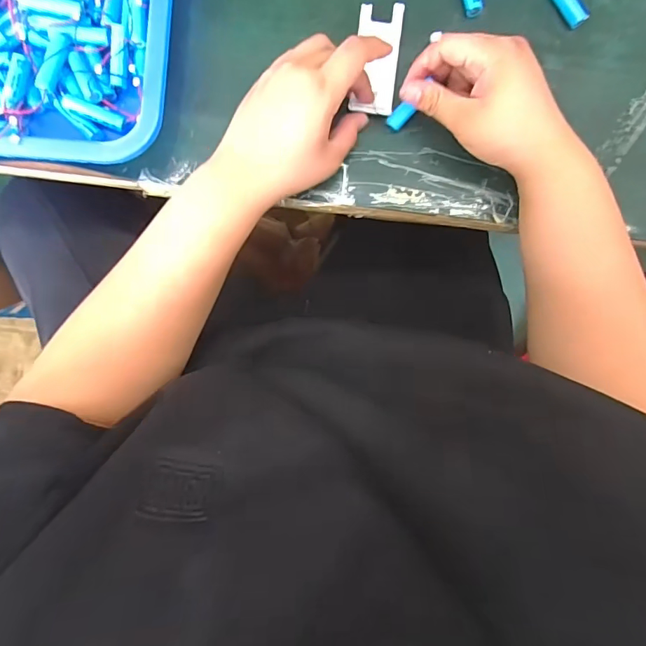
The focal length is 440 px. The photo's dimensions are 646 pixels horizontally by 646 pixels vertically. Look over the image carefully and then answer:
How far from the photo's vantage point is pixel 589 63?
39.0 centimetres

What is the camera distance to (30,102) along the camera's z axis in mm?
371

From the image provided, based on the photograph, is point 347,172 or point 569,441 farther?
point 347,172

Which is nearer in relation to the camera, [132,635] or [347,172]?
[132,635]

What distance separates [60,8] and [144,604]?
455mm

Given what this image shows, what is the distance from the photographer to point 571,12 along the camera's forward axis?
38.0cm

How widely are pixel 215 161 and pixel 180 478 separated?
0.230m

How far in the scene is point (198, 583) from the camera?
0.185 m

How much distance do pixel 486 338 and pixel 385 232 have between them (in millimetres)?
205

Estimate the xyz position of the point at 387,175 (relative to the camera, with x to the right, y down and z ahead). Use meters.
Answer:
(0.059, -0.135, 0.387)

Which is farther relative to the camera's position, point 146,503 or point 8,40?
point 8,40

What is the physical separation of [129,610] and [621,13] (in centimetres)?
58.3

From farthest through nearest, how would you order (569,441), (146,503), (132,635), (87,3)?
(87,3) > (569,441) > (146,503) > (132,635)

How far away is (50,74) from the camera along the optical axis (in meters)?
0.363

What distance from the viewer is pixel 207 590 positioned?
0.597 feet

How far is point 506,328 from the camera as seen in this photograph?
519mm

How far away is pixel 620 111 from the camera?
39.2 cm

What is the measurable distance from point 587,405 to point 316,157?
253mm

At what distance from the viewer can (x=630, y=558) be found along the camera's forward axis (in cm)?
20.6

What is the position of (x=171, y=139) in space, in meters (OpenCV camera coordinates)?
(-0.138, -0.168, 0.388)

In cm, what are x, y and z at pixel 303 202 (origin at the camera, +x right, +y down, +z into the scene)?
(-1.8, -11.2, 39.1)

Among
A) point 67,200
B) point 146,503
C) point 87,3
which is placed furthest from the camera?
point 67,200
